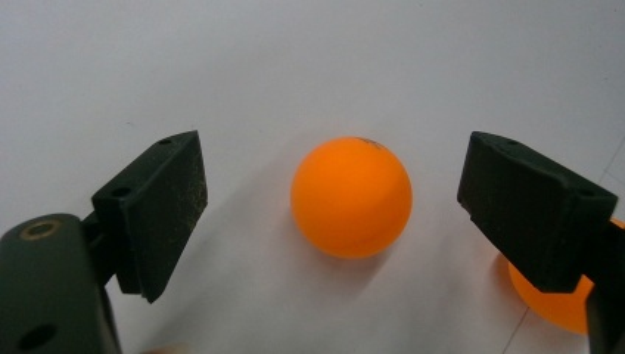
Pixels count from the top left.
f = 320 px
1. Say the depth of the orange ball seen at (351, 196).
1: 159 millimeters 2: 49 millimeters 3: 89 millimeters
3: 89 millimeters
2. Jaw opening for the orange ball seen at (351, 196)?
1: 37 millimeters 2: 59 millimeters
1: 37 millimeters
